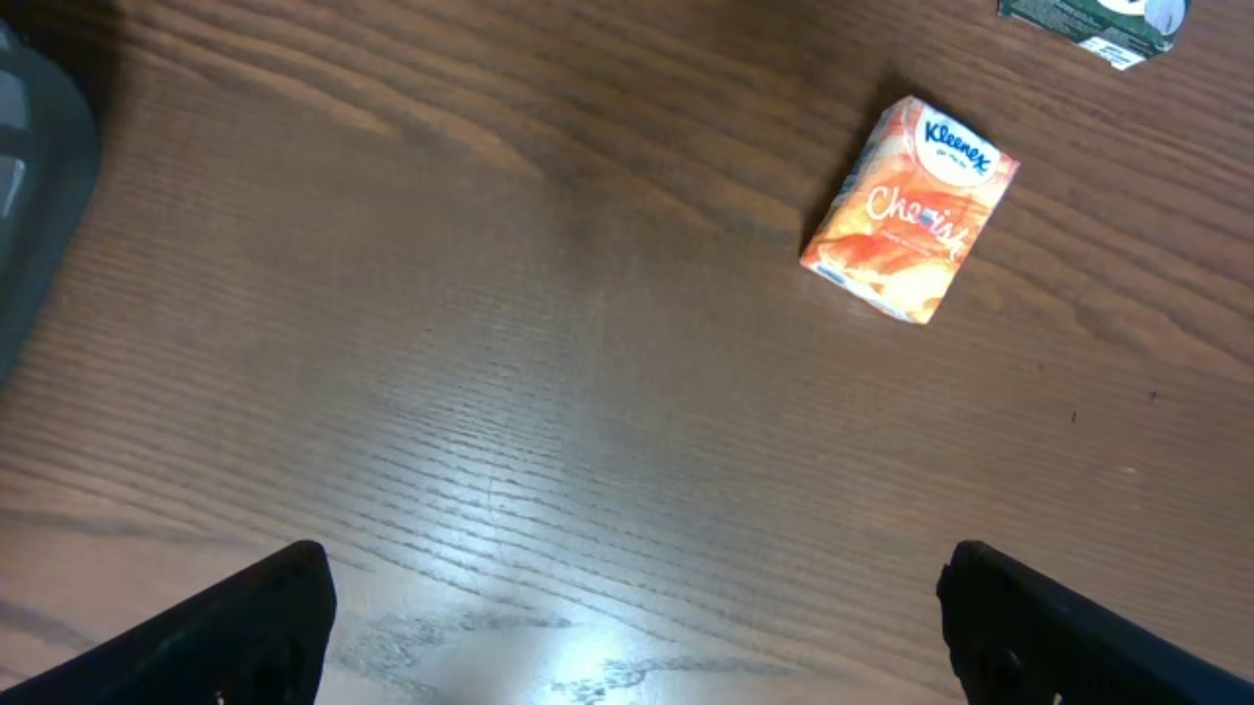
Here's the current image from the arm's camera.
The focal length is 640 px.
Which edge of the photo, right or left, is the orange tissue pack farther from?
Answer:
left
Swinging the camera left or right: which one points it more at the orange tissue pack?
Answer:
right
Suppose the picture is drawn on a screen starting at its bottom row. Which shows up first, the orange tissue pack or the green packet at column 1125, row 30?
Answer:
the orange tissue pack
